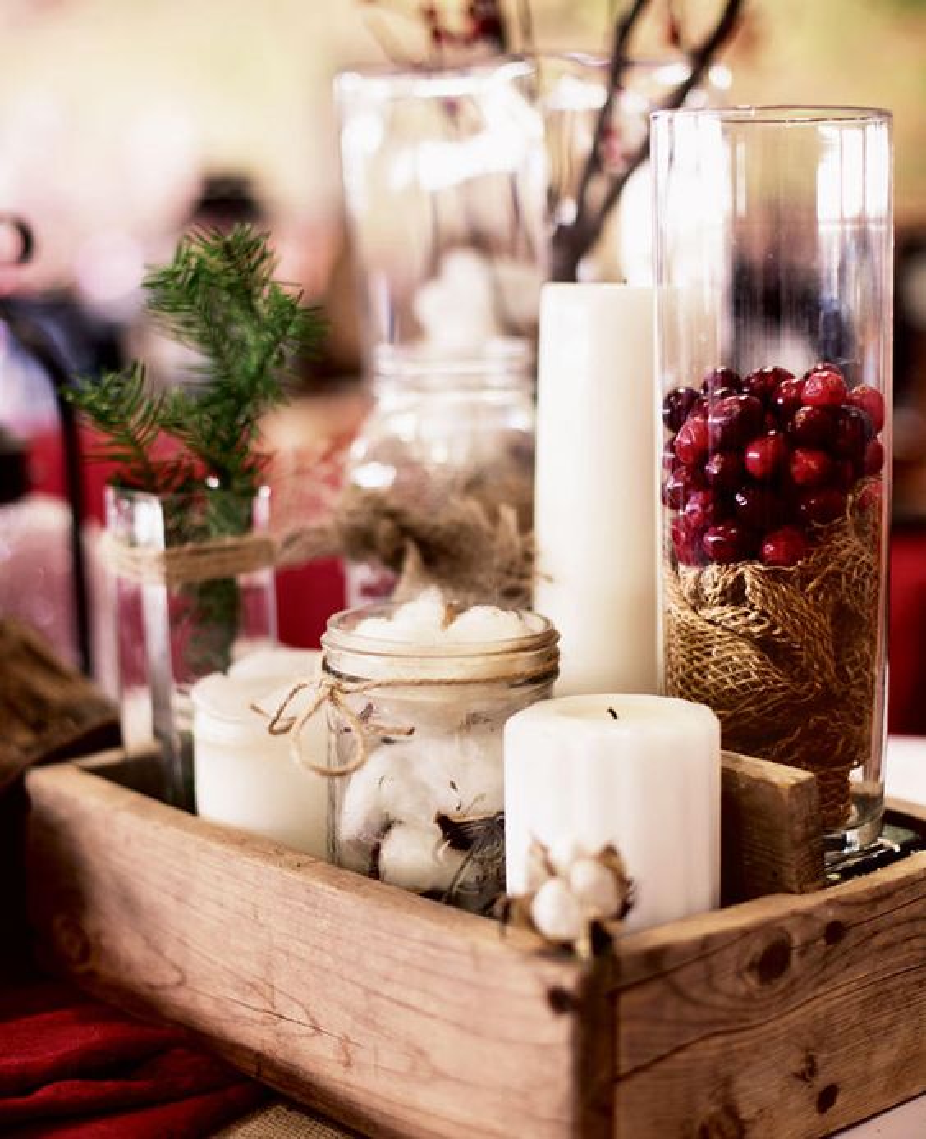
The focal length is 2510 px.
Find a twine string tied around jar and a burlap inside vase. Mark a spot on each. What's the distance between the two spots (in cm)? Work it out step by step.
Twine string tied around jar: pixel (358, 719), depth ~ 88.4 cm
Burlap inside vase: pixel (787, 654), depth ~ 88.4 cm
Gap in the image plane ~ 15.3 cm
Depth gap = 88.4 - 88.4 = 0.0 cm
Straight-line distance = sqrt(gap in the image plane**2 + depth gap**2) = sqrt(15.3**2 + 0.0**2) = 15.3 cm
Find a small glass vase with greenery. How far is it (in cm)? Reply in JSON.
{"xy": [192, 483], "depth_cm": 104.3}
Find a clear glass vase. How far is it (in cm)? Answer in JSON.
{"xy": [777, 435], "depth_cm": 87.1}
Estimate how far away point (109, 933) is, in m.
1.009
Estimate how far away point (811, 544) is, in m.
0.879
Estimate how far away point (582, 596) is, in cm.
97.6
